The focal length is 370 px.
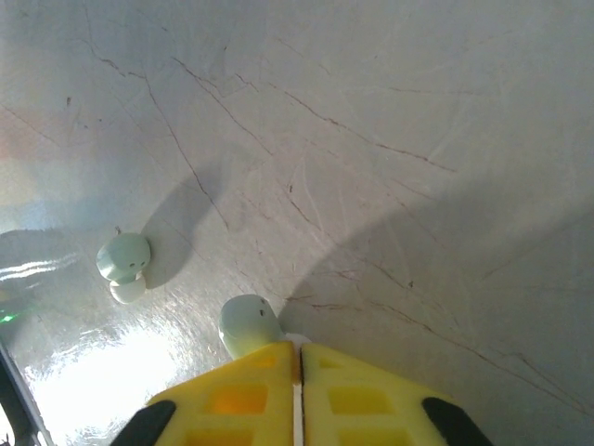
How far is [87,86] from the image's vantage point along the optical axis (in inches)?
5.58

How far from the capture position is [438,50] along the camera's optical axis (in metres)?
0.07

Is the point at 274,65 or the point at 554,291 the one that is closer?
the point at 554,291

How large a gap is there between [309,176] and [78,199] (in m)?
0.12

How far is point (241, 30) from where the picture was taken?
94mm

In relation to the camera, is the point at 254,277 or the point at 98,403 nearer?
the point at 254,277

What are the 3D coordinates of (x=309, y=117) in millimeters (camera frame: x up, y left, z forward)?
(25, -4, 87)

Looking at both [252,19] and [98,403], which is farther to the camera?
[98,403]

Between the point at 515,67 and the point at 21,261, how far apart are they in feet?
0.83

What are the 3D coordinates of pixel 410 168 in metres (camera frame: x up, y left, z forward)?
(0.011, -0.024, 0.075)

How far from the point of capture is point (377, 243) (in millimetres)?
82

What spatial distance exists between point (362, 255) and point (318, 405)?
0.04m

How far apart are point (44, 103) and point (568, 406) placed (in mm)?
211

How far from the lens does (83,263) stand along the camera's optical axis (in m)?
0.17

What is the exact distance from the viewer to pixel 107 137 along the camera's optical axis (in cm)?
13.9

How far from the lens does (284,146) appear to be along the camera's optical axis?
0.09m

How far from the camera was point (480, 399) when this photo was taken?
74mm

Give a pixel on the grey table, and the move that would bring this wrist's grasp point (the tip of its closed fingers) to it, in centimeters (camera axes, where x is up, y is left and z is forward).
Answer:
(418, 140), offset (5.2, -2.4, -2.0)
